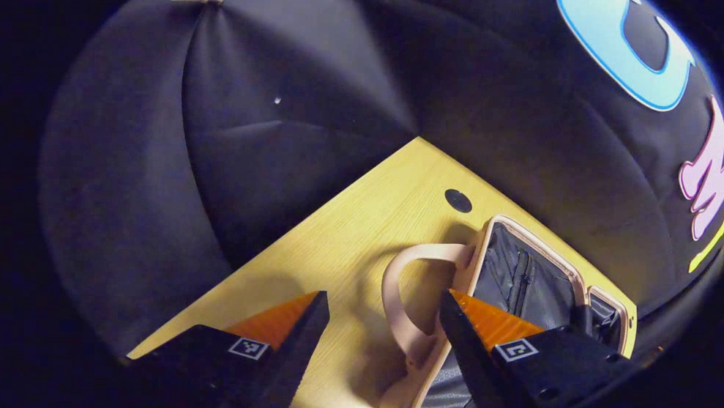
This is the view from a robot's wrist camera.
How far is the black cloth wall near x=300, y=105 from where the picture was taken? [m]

0.393 m

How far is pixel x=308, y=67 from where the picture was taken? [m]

0.328 m

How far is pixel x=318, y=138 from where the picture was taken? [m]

0.455 m

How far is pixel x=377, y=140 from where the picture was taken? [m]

0.480 m

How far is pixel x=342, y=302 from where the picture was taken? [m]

0.201 m

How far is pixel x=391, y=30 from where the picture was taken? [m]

0.286 m

